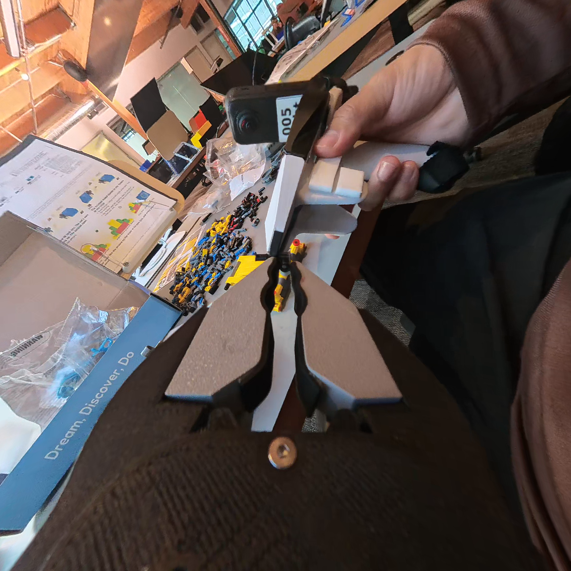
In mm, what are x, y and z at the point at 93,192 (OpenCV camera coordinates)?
(-497, -240, 619)

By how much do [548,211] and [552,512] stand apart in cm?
22.5

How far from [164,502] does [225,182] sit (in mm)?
695

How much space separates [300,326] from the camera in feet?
0.290

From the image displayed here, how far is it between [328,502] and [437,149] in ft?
0.727

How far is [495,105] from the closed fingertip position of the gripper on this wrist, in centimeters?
17.5

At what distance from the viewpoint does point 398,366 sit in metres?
0.072

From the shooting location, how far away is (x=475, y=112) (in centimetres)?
16.0

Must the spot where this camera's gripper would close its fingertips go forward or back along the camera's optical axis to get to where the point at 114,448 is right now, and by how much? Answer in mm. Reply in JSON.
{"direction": "back", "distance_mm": 98}

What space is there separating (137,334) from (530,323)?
432 mm

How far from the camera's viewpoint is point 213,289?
0.356 metres

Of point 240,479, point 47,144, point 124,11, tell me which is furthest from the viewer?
point 124,11

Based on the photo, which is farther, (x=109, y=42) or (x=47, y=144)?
(x=109, y=42)

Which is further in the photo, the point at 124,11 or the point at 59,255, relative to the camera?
the point at 124,11

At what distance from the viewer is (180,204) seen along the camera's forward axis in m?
0.682

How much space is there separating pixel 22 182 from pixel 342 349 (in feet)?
2.968

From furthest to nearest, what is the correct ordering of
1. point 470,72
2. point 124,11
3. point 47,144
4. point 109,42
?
point 109,42 → point 124,11 → point 47,144 → point 470,72

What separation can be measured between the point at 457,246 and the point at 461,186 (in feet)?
3.427

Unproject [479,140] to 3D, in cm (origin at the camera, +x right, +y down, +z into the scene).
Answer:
(14.5, -10.8, 17.9)

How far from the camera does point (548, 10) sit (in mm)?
136

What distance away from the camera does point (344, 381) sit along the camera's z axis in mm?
68

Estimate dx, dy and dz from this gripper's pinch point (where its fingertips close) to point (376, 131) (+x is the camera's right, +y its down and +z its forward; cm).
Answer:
(6.7, -9.8, 2.3)

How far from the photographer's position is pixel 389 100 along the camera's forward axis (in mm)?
161

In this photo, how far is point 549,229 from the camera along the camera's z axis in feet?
0.676

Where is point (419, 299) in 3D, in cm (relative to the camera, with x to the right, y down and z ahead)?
(14.7, 1.6, 26.2)

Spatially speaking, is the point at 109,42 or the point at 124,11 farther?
the point at 109,42

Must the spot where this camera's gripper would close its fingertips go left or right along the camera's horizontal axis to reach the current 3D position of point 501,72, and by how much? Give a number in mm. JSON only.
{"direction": "right", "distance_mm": 134}
